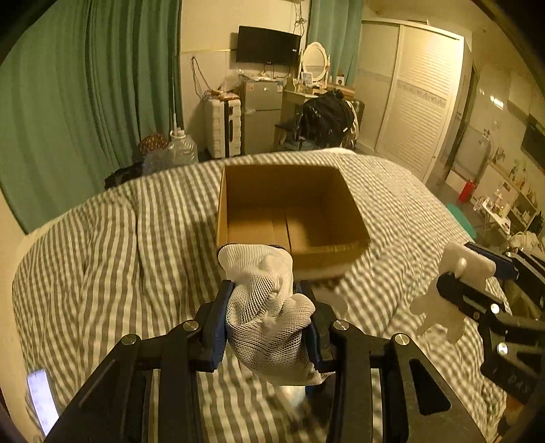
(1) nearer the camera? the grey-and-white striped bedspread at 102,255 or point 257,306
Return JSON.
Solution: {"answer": "point 257,306"}
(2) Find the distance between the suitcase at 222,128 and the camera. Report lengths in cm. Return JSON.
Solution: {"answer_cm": 168}
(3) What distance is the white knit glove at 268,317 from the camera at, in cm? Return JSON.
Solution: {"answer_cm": 9}
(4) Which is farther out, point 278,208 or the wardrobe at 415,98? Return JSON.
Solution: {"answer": "wardrobe at 415,98"}
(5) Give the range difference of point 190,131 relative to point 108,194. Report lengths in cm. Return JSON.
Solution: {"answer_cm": 152}
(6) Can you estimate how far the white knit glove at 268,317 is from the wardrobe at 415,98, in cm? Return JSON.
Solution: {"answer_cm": 270}
